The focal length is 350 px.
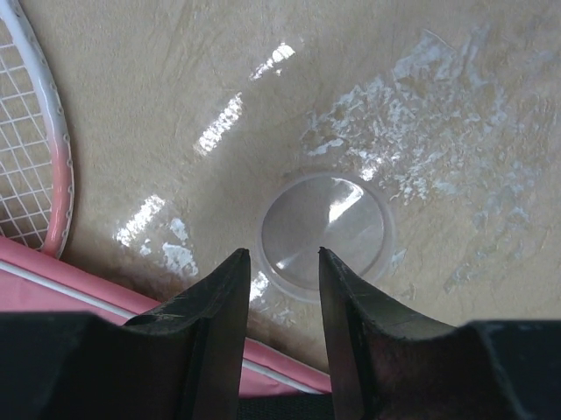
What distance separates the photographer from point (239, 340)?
0.366 feet

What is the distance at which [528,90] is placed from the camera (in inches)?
5.97

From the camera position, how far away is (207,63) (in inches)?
5.62

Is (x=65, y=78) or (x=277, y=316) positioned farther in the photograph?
(x=277, y=316)

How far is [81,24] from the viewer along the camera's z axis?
13.6cm

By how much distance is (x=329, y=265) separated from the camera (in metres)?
0.12

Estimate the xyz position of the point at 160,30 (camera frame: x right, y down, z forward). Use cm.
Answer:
(-5.1, -7.5, 13.8)

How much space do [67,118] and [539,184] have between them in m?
0.22

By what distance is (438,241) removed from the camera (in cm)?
17.2

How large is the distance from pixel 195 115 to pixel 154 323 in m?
0.10

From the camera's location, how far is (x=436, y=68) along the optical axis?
0.15 m

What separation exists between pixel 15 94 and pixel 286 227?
0.418 ft

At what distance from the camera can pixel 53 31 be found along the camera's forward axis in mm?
137

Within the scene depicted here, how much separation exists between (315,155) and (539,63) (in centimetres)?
10.5

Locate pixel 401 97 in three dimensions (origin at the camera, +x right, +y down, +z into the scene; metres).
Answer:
(0.050, -0.052, 0.150)

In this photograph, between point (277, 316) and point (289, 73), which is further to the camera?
point (277, 316)
